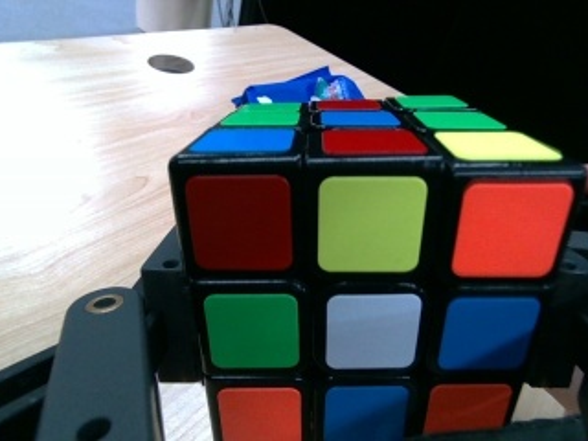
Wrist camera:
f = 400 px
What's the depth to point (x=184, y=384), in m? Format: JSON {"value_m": 0.191}
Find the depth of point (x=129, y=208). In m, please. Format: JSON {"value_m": 0.268}
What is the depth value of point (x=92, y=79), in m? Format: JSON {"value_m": 0.381}
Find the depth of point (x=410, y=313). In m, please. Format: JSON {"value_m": 0.068}
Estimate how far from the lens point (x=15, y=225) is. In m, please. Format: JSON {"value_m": 0.238}
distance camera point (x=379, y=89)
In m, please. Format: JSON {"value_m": 0.527}
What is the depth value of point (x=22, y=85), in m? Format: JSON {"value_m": 0.348}
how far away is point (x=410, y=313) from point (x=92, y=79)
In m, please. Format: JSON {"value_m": 0.406}
